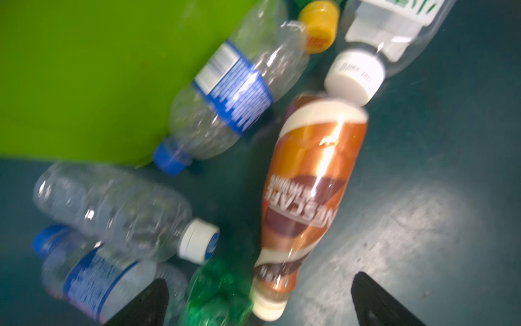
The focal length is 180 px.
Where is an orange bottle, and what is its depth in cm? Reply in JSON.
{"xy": [324, 127], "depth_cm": 11.3}
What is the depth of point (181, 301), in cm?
15.3
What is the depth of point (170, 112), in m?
0.15
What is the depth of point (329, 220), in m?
0.12
